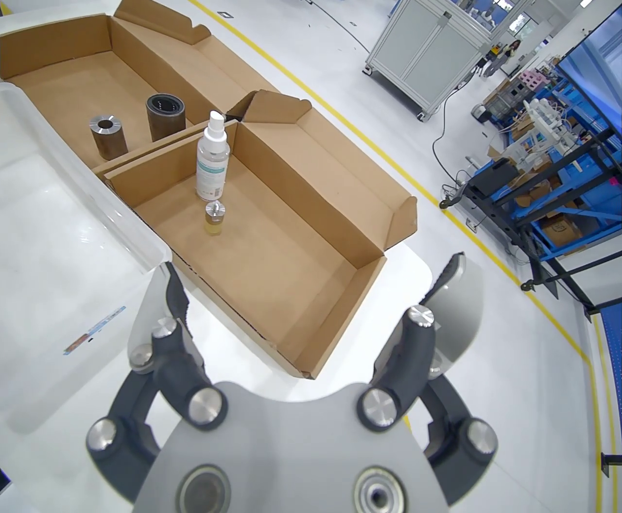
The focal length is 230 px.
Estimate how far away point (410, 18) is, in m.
2.116
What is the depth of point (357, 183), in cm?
51.5
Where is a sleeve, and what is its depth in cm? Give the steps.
Location: (165, 116)
Opposite edges: (147, 119), (185, 112)
Apparent size = sqrt((185 - 147)^2 + (119 - 112)^2) = 39 px
Real size: about 5.1 cm
Distance from the camera = focal length * real size / apparent size = 230 * 5.1 / 39 = 30.1 cm
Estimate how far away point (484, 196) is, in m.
1.935
